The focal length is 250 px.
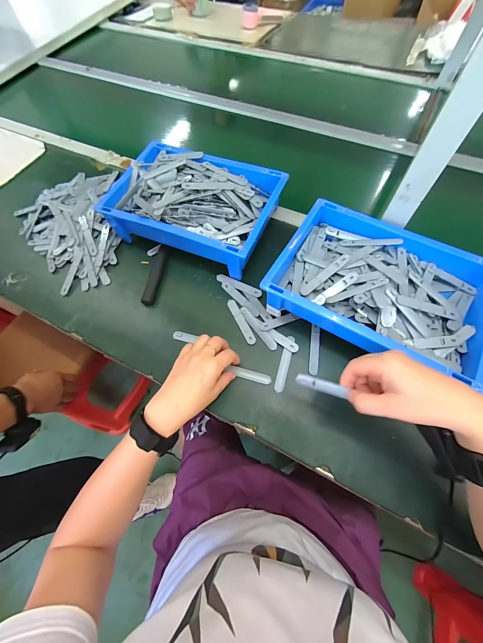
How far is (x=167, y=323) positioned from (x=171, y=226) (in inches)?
6.74

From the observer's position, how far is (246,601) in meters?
0.209

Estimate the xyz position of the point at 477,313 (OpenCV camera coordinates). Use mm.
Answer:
(354, -12, 379)

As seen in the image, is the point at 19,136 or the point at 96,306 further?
the point at 19,136

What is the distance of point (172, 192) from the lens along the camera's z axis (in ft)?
1.557

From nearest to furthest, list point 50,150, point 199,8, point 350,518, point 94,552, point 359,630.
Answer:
point 359,630 < point 94,552 < point 350,518 < point 50,150 < point 199,8

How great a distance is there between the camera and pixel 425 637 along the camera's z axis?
2.519 ft

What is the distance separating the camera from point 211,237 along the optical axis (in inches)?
17.07

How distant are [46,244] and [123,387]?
2.252 feet

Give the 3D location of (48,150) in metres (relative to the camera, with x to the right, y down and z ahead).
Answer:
(-0.513, -0.455, 0.674)

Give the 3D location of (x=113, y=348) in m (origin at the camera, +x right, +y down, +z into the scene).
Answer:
(-0.221, 0.047, 0.437)

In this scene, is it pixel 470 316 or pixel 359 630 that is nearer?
pixel 359 630

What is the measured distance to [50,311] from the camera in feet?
1.569

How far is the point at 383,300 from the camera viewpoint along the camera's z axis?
1.227 ft

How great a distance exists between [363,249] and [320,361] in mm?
199

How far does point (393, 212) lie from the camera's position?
1.362 feet

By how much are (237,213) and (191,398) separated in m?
0.341

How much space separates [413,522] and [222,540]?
10.74 inches

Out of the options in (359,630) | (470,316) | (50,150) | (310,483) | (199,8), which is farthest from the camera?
(199,8)

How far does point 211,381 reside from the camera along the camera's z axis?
12.91 inches

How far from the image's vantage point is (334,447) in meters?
0.358

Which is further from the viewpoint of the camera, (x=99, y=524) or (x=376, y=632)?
(x=99, y=524)

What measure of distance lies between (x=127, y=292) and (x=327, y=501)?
1.808 ft
